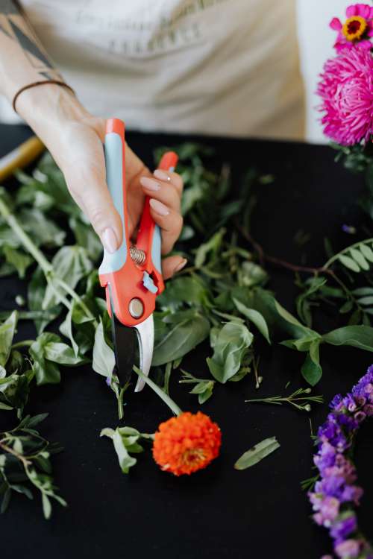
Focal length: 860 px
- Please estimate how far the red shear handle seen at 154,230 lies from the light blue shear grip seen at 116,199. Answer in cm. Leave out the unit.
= 4.7
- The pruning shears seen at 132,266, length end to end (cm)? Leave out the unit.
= 18.1
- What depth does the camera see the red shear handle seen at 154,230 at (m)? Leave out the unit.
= 0.620
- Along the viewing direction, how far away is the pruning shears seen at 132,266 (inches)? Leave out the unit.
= 22.4
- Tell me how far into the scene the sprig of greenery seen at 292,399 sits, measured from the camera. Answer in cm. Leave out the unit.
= 57.5
